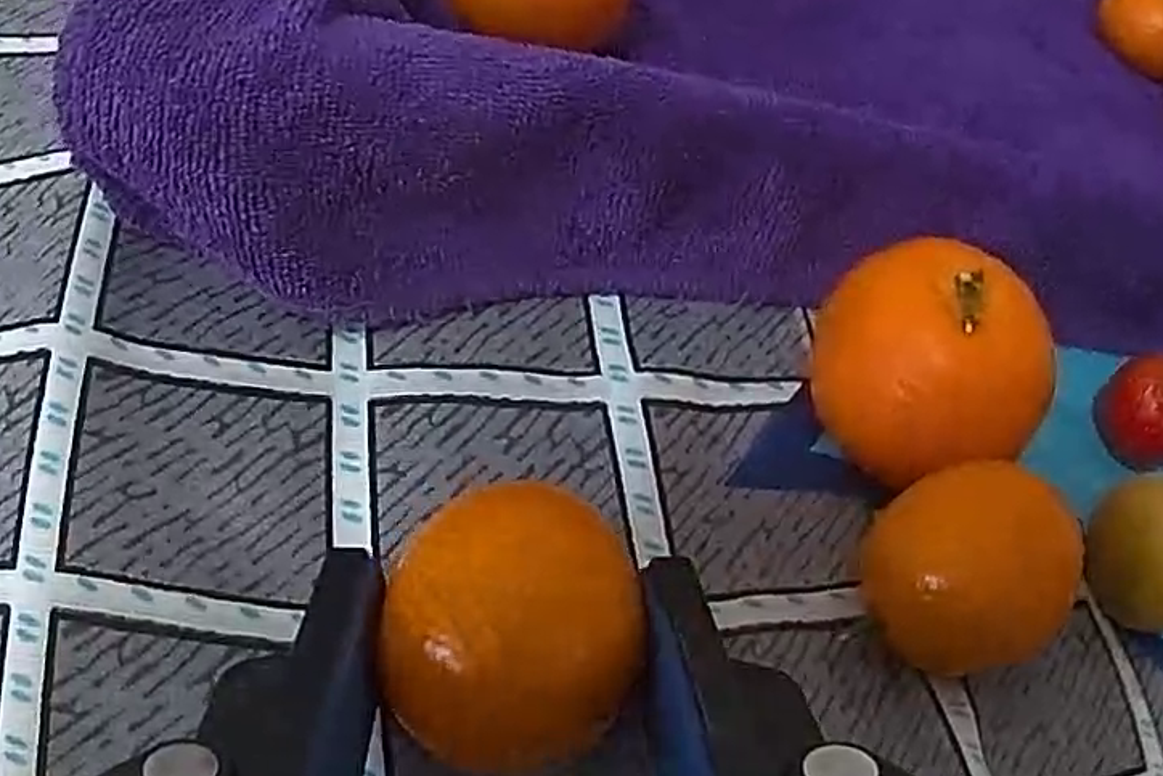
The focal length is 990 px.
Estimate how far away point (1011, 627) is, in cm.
11.8
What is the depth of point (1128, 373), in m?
0.17
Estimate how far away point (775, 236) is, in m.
0.16
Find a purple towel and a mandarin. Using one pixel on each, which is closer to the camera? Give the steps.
Purple towel: at (858, 47), depth ~ 23.9 cm
Mandarin: at (510, 649), depth ~ 9.8 cm
Compare the depths: 9.8 < 23.9
Answer: mandarin
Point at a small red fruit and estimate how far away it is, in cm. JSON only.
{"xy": [1152, 404], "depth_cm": 16.2}
